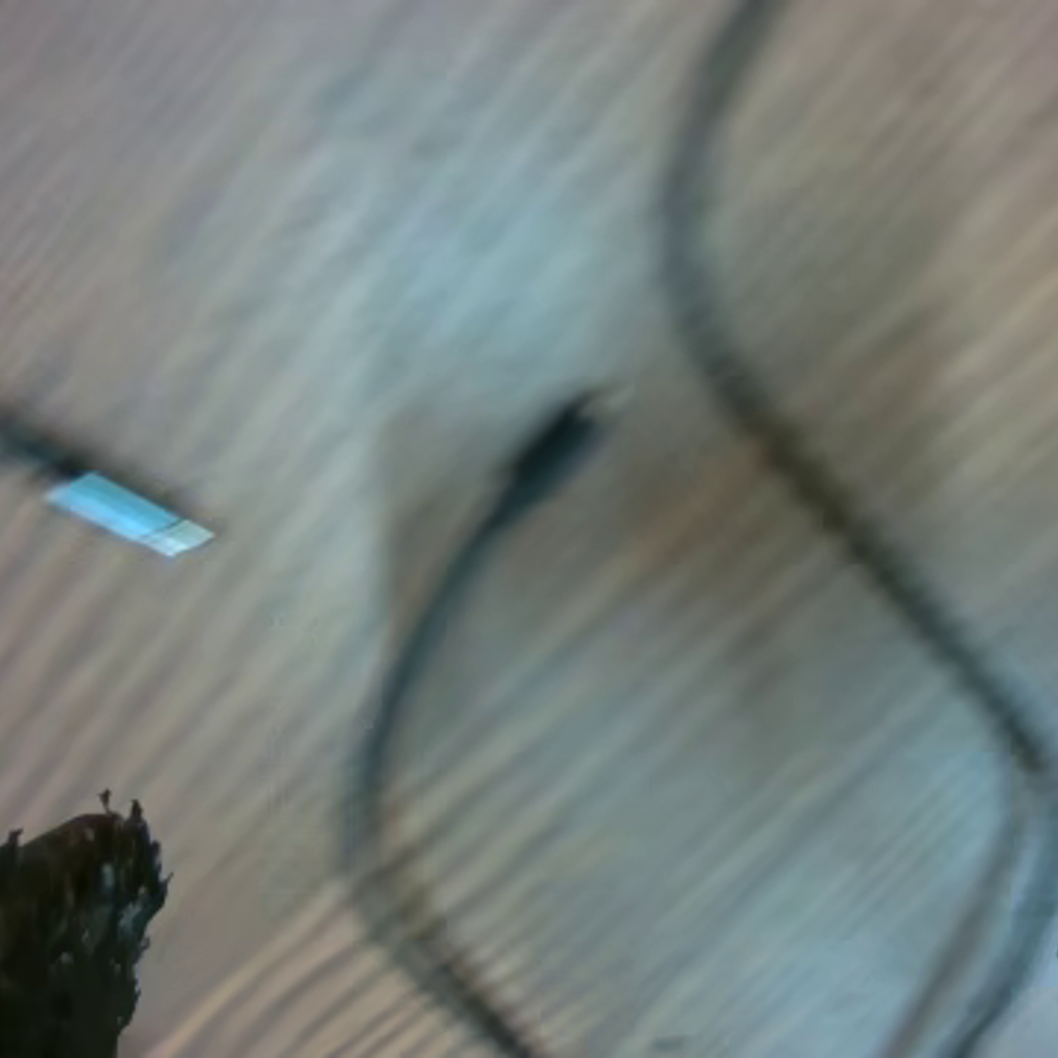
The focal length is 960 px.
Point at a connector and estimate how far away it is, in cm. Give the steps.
Pixel: (89, 498)
Edges: (64, 483), (195, 548)
Size in pixels = sqrt((195 - 64)**2 + (548 - 483)**2) = 146 px
Real size ~ 3.2 cm
Depth = focal length * real size / size in pixels = 960 * 3.2 / 146 = 21.0 cm
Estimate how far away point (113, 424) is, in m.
0.204
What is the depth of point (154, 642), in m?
0.212
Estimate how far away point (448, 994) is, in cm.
22.5
